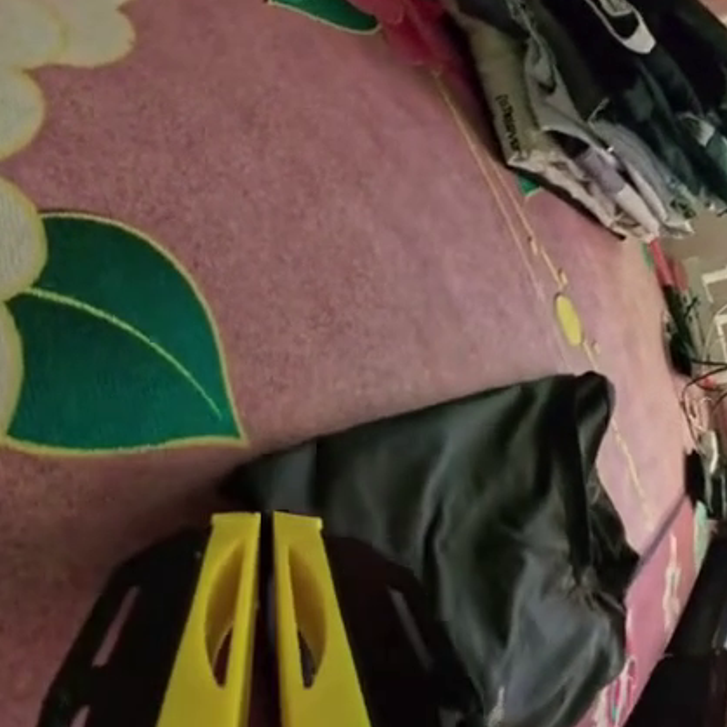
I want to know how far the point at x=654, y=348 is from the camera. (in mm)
Approx. 728 millimetres.
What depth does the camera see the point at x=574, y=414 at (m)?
Approx. 0.376 metres.
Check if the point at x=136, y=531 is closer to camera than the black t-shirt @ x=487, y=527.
Yes.
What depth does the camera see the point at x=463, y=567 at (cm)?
Approx. 26.1 centimetres.
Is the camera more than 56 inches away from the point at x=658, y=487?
No.
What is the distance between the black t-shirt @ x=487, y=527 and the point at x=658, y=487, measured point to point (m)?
Approx. 0.454 metres.
